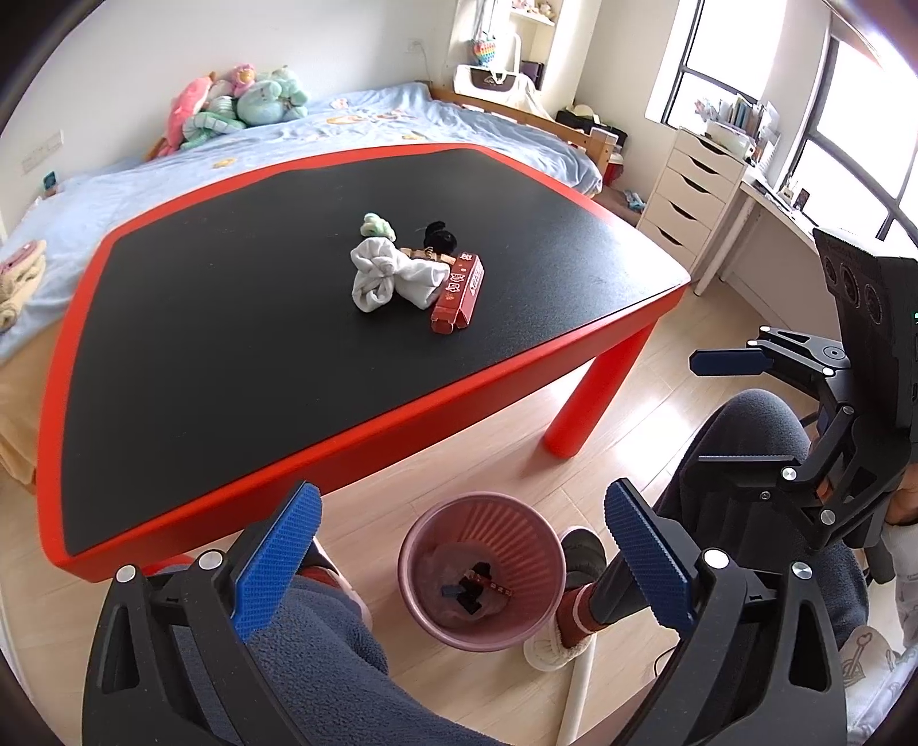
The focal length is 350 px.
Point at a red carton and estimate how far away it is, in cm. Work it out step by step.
Pixel: (459, 287)
Endpoints: (443, 288), (476, 302)
Apparent span = √((476 − 443)² + (302 − 288)²) = 36 px
True span ≈ 2.7 cm
Distance from the camera = focal length × true span / apparent span = 350 × 2.7 / 36 = 26.3 cm
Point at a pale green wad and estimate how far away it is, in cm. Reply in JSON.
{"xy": [377, 225], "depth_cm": 29.0}
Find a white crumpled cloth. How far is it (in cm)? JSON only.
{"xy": [387, 276], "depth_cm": 23.1}
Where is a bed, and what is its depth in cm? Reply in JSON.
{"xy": [356, 124], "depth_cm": 88.6}
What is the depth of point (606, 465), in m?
0.740
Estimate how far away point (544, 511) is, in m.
0.657
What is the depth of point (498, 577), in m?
0.552
